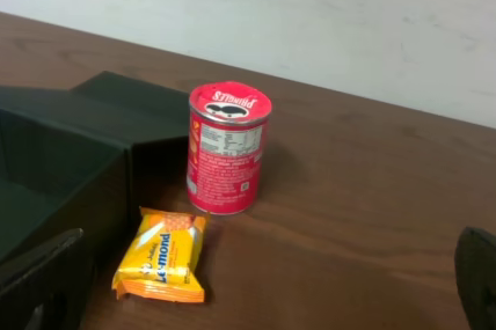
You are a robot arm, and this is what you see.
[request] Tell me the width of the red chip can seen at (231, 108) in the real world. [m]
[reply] I'd put it at 0.061 metres.
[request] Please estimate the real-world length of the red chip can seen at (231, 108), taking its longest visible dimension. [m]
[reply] Estimated 0.119 metres.
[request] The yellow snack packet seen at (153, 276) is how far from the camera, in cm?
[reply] The camera is 25.1 centimetres from the yellow snack packet seen at (153, 276).
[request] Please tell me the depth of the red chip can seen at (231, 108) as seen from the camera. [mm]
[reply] Close to 313 millimetres.
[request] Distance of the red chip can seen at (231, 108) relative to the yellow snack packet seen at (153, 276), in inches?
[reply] roughly 5.4 inches
